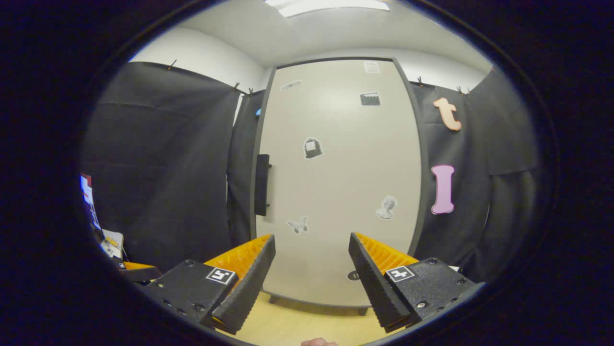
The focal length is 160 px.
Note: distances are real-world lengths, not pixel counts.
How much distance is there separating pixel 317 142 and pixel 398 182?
7.66 inches

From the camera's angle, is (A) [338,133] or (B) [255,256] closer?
(B) [255,256]

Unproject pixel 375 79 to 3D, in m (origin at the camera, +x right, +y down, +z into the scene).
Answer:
(0.172, -0.284, 0.292)

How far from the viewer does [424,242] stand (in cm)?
68.1

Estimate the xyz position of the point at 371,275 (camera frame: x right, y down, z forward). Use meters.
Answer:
(0.042, 0.074, 0.076)

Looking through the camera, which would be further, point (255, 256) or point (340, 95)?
point (340, 95)

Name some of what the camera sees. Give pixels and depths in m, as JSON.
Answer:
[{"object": "door", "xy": [335, 182], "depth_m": 0.306}]

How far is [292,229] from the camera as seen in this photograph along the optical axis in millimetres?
325

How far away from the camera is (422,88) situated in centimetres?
69.3

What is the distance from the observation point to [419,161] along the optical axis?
25.2 centimetres

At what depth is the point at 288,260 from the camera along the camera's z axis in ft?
1.060

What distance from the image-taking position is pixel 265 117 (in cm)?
37.7

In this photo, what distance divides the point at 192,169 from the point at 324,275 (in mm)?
924

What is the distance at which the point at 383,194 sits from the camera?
27.4 centimetres

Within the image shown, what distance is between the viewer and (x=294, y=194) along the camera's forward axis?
1.082ft

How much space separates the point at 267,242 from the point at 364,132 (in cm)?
28.8

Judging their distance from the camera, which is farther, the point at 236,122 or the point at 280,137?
the point at 236,122

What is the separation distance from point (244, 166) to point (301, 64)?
876mm
